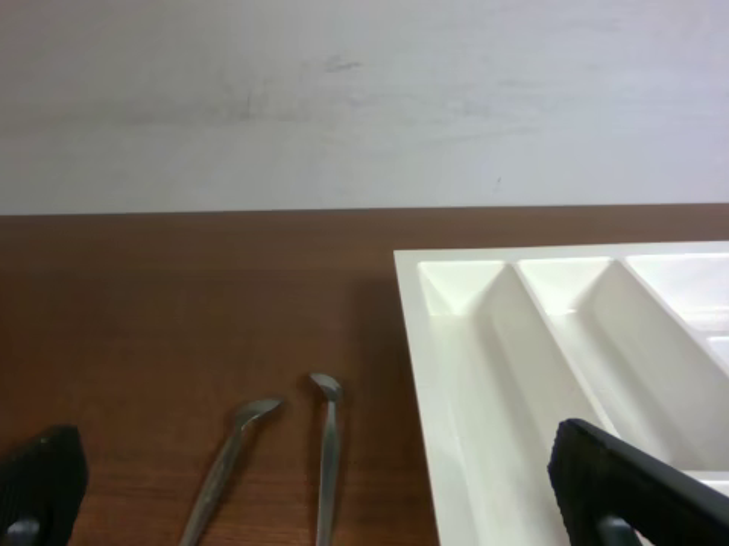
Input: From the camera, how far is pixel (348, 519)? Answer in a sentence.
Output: I'd estimate 10.4 in.
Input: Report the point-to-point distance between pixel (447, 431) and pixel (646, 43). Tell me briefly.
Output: roughly 20.2 in
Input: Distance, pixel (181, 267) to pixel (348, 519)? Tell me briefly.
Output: About 13.2 in.
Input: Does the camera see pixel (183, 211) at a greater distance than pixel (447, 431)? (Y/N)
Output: Y
